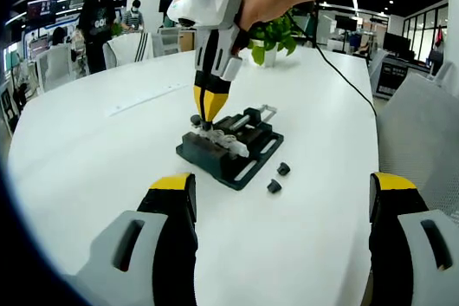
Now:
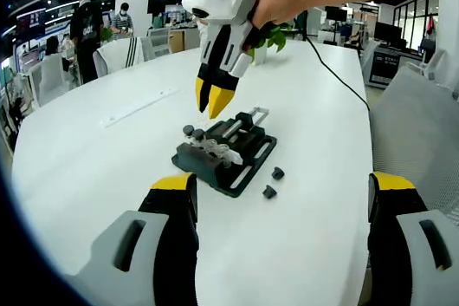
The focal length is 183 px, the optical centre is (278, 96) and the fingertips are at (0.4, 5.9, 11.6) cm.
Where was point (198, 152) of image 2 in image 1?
[204, 142]
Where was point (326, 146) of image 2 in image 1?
[332, 146]
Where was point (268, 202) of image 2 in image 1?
[272, 197]
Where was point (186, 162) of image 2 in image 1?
[191, 152]
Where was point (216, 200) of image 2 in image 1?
[218, 192]
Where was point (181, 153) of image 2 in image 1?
[186, 142]
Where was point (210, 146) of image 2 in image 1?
[217, 136]
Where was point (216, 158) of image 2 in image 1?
[223, 148]
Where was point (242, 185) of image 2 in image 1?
[247, 178]
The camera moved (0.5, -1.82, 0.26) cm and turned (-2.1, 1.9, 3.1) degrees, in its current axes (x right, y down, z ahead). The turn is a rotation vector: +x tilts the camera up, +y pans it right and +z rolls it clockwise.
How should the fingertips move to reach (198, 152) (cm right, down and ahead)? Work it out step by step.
Same point in image 1: (204, 142)
Lens distortion: too large to triangulate
Estimated depth: about 23.8 cm
Right of the camera: about -11.6 cm
Down from the camera: about 8.0 cm
From the fingertips = (right, down, depth) - fingertips = (-11.6, 8.0, 23.8) - (0.4, 5.9, 11.6) = (-12.0, 2.1, 12.2) cm
Would closing now pinch that exact spot? no
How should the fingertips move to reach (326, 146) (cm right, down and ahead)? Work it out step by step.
Same point in image 1: (332, 146)
Lens distortion: small
Corrected for the turn = (332, 146) rotated by (2.1, -1.9, -3.1) degrees = (327, 136)
Shift in y = 136 - 146 = -10 px
Pixels from centre = 136 - 96 = 40 px
Depth = (focal length * move down - pixels from centre * move ahead) / shift = (183 * (-1.82) - 40 * 0.26) / (-10) = (-333.06 - 10.4) / (-10) = -343.46 / (-10) = 34.3 cm
Right of the camera: about 9.5 cm
Down from the camera: about 9.9 cm
From the fingertips = (right, down, depth) - fingertips = (9.5, 9.9, 34.3) - (0.4, 5.9, 11.6) = (9.1, 4.0, 22.7) cm
Would closing now pinch that exact spot? no
